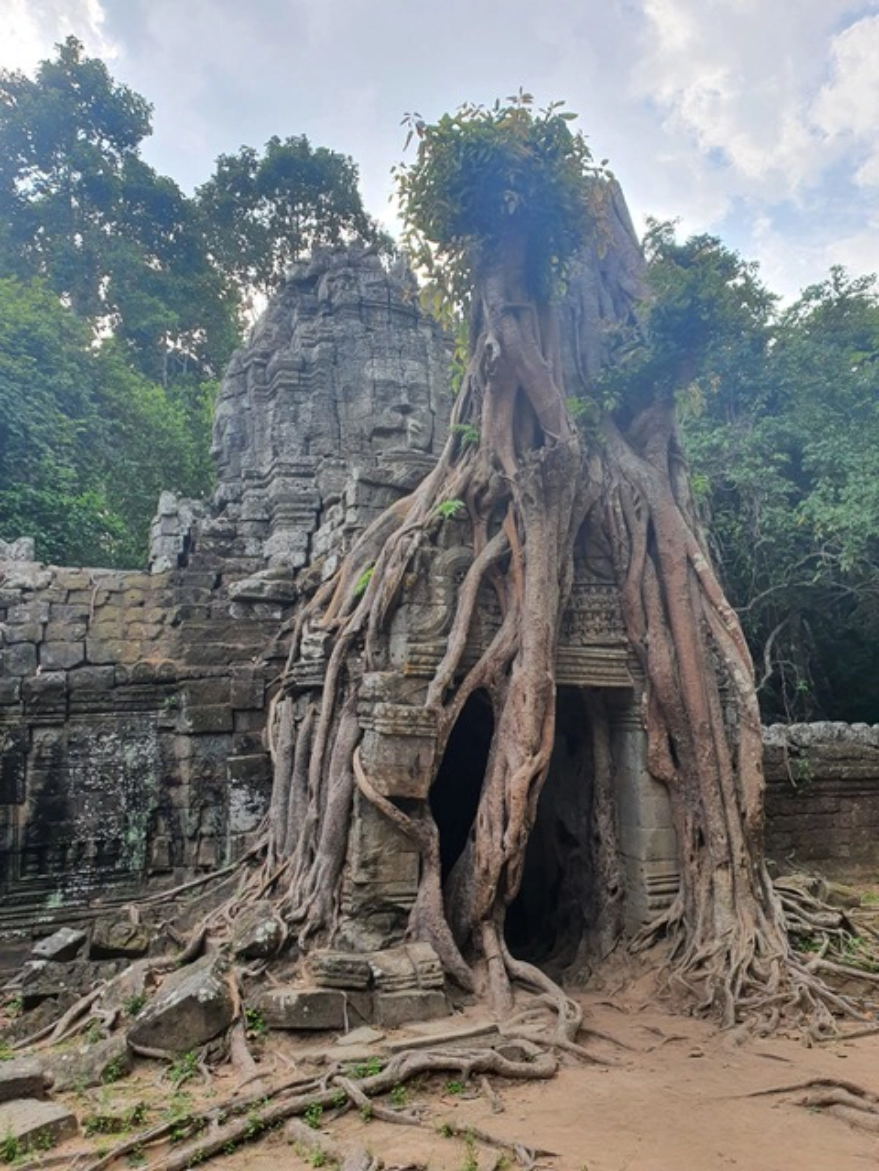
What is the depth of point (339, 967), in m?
4.586
